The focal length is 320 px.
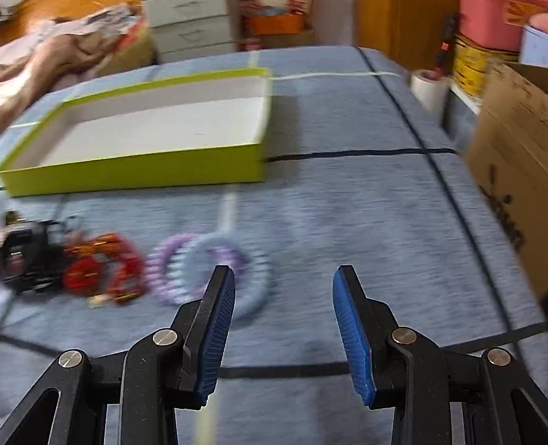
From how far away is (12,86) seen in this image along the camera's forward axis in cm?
86.2

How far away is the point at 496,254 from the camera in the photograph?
16.6 centimetres

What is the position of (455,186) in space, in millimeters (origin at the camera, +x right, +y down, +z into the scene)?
(133, -24, 209)

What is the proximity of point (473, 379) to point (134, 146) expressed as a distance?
309 mm

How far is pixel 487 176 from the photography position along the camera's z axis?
0.62 meters

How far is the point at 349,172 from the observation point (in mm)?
230

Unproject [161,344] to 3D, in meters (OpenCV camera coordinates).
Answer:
(-0.029, 0.032, 0.077)

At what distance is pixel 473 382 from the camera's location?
64 mm

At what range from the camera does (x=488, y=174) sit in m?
0.61

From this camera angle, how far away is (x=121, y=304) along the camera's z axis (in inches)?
6.73

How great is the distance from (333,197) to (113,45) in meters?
1.29

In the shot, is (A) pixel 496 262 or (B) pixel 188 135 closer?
(A) pixel 496 262

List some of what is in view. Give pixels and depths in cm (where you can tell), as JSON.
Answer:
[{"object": "pink tub", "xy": [491, 16], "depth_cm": 63.1}, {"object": "pale blue tie", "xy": [259, 275]}]

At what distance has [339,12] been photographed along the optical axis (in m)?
1.51

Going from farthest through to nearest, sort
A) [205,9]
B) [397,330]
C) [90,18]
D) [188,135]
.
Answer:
[90,18], [205,9], [188,135], [397,330]

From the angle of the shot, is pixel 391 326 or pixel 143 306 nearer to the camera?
pixel 391 326

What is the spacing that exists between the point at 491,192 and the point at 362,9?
1.10m

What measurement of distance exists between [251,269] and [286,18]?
1.59 metres
